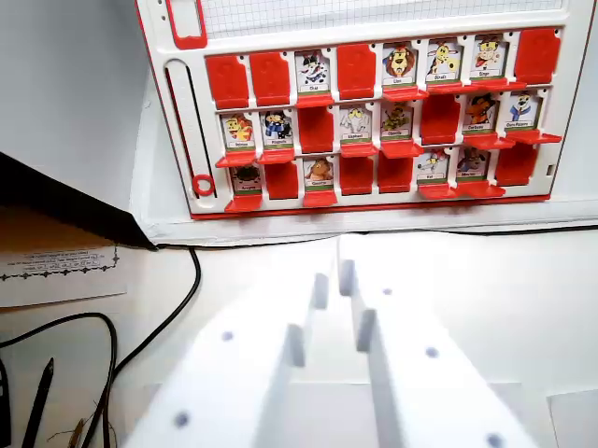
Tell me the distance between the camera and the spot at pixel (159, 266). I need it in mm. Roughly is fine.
305
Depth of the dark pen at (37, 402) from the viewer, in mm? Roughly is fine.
265
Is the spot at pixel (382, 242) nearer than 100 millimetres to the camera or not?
no
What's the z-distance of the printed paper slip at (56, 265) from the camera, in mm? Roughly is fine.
304
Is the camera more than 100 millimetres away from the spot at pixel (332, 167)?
yes
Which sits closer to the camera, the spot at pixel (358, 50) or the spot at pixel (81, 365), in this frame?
spot at pixel (358, 50)
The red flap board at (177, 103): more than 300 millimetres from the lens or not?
no
